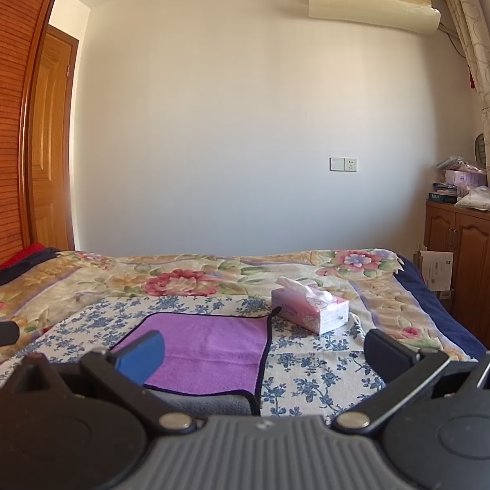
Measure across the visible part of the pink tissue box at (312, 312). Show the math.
True span ≈ 17.7 cm
Edge pixels: (272, 305), (348, 319)
Span in pixels = √((348 − 272)² + (319 − 305)²) = 77 px
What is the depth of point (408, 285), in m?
0.92
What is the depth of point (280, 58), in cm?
166.8
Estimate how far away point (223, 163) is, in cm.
187.4
